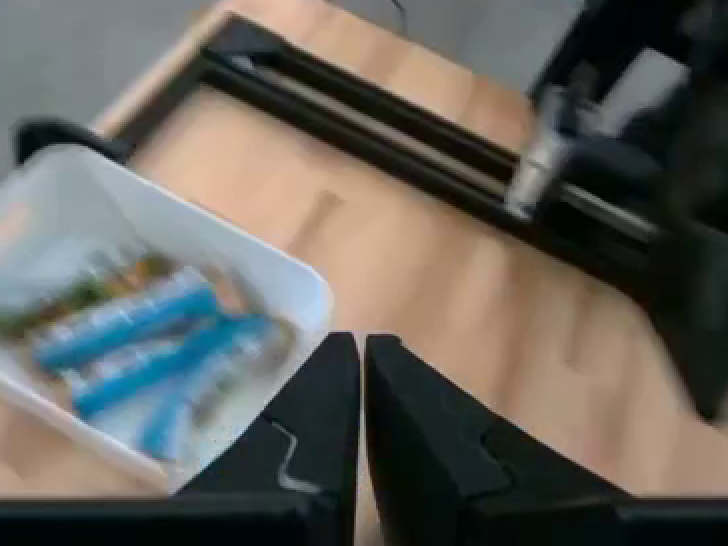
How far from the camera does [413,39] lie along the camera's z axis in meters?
2.087

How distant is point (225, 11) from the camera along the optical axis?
0.600 m

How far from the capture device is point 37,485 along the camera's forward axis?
0.345 meters

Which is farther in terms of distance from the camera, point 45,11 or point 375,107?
point 45,11

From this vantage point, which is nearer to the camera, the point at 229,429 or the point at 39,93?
the point at 229,429

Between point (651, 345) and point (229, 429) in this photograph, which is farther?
point (651, 345)

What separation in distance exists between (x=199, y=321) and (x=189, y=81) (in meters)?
0.237

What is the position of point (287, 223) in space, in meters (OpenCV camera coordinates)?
(-0.060, -0.038, 0.492)

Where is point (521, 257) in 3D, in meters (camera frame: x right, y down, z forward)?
(0.126, -0.013, 0.540)

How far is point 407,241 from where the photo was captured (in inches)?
20.35

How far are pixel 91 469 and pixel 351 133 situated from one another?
0.326 metres

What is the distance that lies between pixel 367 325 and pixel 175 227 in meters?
0.153

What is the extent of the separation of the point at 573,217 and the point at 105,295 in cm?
27.8

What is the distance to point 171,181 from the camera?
48.1 centimetres

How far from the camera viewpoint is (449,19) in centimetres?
219.6

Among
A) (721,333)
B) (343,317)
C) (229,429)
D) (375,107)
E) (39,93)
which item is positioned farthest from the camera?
(39,93)

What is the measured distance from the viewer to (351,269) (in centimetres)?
48.7

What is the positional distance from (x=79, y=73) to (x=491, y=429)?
178.8 centimetres

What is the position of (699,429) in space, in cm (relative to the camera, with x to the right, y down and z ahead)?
(24.1, 11.3, 49.8)

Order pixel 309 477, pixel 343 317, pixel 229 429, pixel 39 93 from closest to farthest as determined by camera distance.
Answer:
pixel 309 477, pixel 229 429, pixel 343 317, pixel 39 93

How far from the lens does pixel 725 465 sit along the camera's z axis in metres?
0.487

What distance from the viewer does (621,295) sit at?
0.548 metres

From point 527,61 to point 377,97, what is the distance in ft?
5.842
